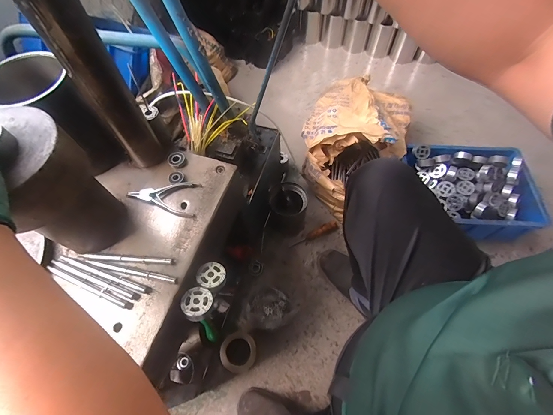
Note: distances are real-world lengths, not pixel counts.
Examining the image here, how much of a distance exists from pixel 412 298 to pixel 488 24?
0.346m

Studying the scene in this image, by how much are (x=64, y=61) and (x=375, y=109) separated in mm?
852

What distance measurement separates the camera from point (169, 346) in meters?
0.793

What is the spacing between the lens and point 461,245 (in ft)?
1.590

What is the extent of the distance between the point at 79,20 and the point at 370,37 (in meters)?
1.317

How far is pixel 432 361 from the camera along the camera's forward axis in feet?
0.935

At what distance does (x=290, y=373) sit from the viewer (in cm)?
77.5

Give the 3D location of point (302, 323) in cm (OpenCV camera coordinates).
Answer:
(7.9, 34.6, 83.8)

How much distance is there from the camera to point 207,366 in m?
0.768

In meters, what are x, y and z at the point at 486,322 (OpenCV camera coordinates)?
(0.202, 0.111, 0.269)

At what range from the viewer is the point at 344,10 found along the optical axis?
1.273m

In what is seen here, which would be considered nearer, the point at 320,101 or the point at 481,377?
the point at 481,377

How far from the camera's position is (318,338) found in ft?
2.658

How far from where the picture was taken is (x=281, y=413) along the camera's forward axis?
0.684 metres

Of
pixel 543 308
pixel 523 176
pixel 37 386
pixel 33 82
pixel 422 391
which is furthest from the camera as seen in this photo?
pixel 523 176

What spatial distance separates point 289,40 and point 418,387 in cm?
154.2

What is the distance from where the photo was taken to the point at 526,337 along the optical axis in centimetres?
23.9

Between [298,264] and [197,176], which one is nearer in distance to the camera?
[197,176]

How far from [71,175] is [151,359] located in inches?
24.10

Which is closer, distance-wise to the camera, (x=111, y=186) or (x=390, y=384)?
(x=390, y=384)

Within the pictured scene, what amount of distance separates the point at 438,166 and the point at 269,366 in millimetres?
805

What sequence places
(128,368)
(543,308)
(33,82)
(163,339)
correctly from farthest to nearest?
(163,339), (33,82), (543,308), (128,368)

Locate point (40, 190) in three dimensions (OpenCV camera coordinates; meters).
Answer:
(-0.271, -0.019, 0.322)
